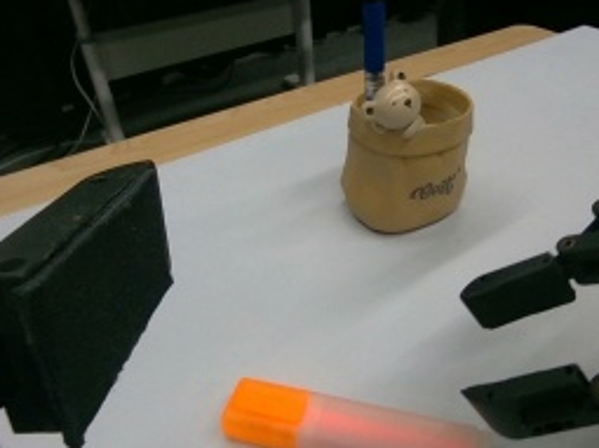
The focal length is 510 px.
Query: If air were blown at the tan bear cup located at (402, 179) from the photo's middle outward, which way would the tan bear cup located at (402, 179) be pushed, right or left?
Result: Right
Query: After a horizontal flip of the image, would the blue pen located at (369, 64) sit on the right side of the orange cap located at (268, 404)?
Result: No
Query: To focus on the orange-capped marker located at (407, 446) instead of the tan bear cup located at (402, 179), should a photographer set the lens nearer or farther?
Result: Nearer
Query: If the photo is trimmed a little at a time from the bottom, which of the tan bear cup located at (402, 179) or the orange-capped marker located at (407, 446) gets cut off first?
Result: The orange-capped marker
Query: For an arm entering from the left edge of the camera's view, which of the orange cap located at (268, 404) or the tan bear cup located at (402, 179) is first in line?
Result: The orange cap
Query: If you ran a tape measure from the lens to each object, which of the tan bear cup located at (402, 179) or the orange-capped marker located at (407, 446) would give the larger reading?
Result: The tan bear cup
